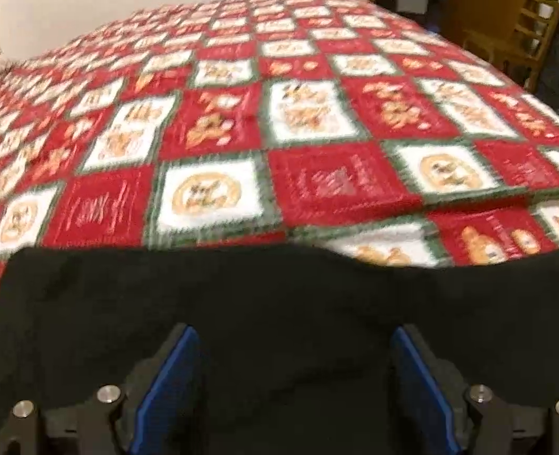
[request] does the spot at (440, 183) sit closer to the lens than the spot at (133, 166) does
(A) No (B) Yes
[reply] (B)
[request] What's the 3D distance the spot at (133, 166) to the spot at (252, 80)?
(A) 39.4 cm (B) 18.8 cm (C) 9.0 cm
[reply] (B)
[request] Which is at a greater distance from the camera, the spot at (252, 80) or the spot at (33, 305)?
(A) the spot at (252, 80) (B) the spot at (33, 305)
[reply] (A)
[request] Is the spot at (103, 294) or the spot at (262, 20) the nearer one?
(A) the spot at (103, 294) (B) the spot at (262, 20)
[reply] (A)
